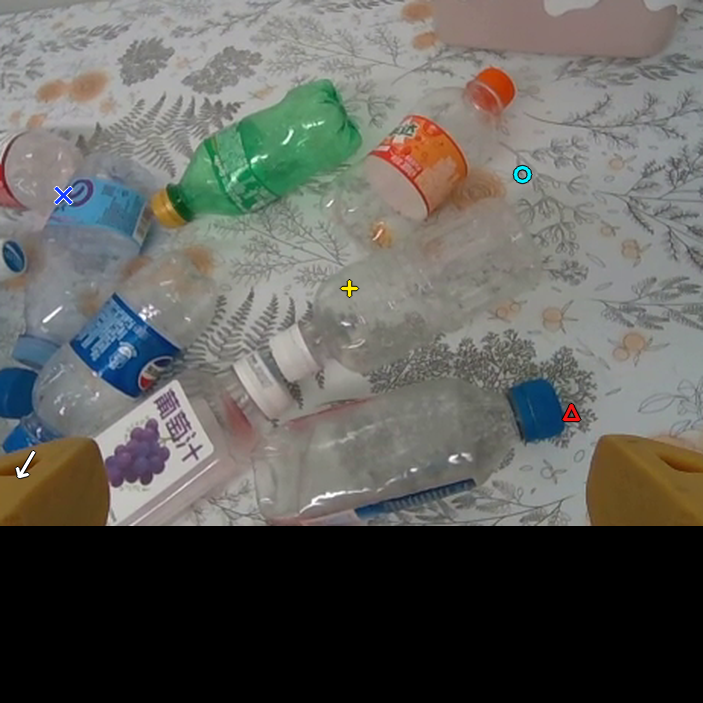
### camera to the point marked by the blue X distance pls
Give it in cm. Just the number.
43.6

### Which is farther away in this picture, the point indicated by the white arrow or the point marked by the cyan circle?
point marked by the cyan circle

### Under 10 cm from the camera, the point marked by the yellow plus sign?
no

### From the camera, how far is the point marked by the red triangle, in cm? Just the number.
34.1

